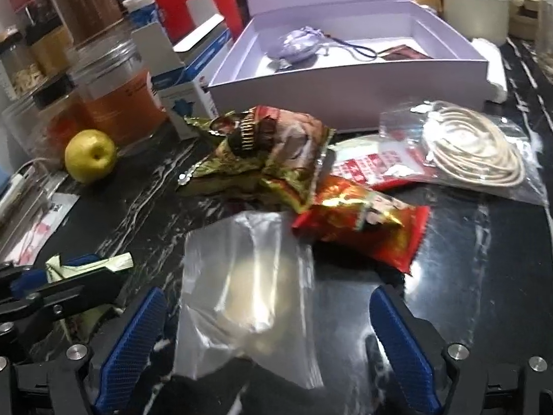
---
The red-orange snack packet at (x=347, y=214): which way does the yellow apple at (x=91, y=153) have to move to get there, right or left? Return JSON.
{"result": "right"}
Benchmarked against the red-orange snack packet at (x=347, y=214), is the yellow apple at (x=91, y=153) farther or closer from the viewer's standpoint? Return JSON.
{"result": "farther"}
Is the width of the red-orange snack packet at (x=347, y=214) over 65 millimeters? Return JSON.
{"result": false}
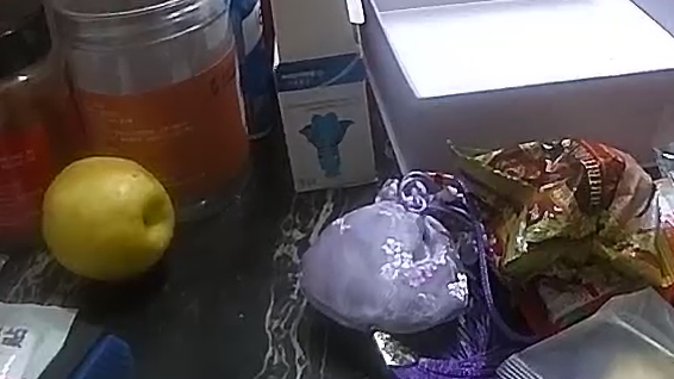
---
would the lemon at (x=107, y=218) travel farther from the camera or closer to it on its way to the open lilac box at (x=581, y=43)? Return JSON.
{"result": "farther"}
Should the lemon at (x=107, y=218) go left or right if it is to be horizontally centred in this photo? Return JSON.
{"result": "right"}
